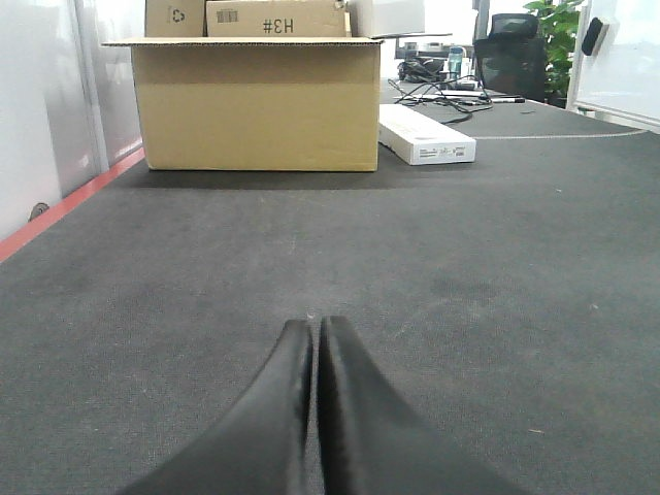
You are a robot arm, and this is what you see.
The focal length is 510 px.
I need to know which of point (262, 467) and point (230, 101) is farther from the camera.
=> point (230, 101)
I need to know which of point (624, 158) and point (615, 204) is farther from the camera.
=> point (624, 158)
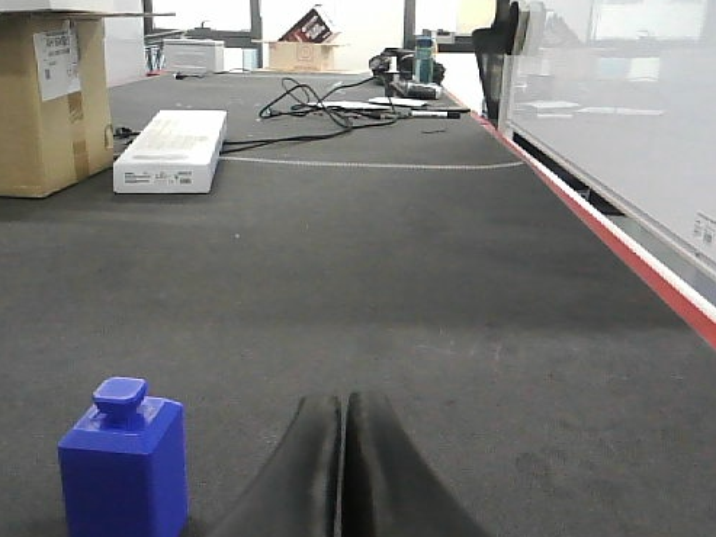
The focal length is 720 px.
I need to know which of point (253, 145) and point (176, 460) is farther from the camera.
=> point (253, 145)
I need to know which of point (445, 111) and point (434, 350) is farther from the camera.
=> point (445, 111)
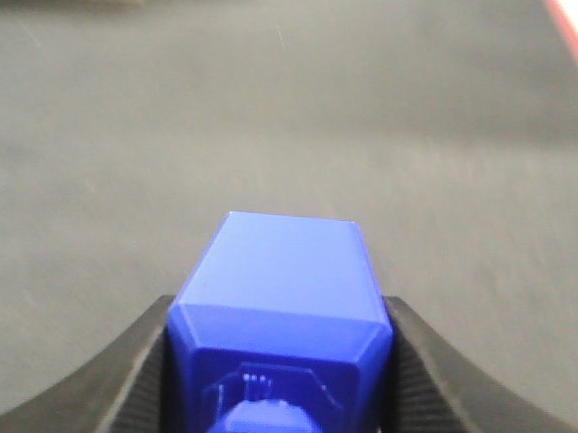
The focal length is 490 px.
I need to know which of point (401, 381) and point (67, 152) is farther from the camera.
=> point (67, 152)
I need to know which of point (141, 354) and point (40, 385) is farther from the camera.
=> point (40, 385)
